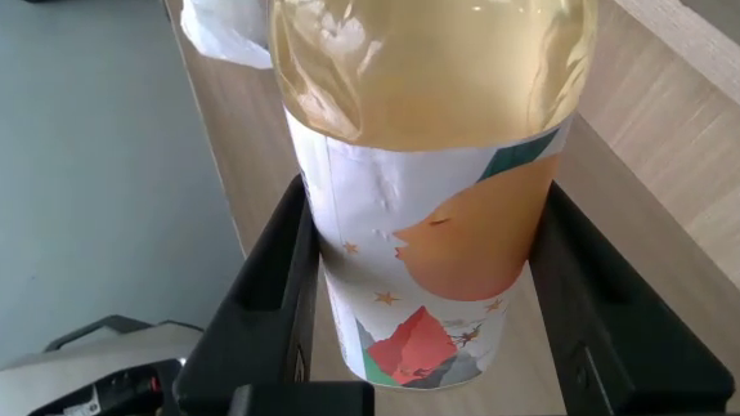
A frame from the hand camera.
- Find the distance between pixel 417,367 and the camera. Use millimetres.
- Depth: 131 mm.
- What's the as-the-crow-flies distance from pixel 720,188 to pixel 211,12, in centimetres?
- Best guess: 57.4 cm.
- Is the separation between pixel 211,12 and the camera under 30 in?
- Yes
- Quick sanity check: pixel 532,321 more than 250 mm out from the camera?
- Yes
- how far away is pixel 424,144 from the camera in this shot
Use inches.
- Estimated at 3.1 in.
